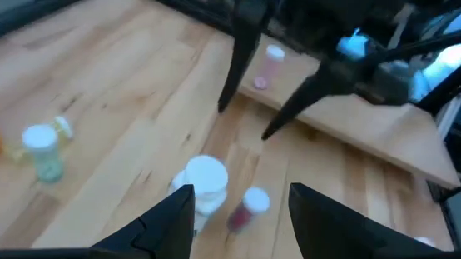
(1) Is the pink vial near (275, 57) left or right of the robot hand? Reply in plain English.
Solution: Measured against the claw, the pink vial near (275, 57) lies right.
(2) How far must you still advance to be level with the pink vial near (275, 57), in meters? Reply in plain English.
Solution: Along the gripper's pointing direction, the pink vial near (275, 57) lies ahead of the fingertips by 0.294 meters.
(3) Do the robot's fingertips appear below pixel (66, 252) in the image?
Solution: No.
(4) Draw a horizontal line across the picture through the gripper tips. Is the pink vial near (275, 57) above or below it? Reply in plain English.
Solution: The pink vial near (275, 57) appears above the gripper tips in the picture.
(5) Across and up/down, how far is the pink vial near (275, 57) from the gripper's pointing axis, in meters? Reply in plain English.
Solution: In the gripper's frame, pointing the fingers straight at the pink vial near (275, 57) calls for a shift of 0.068 meters right and 0.047 meters up.
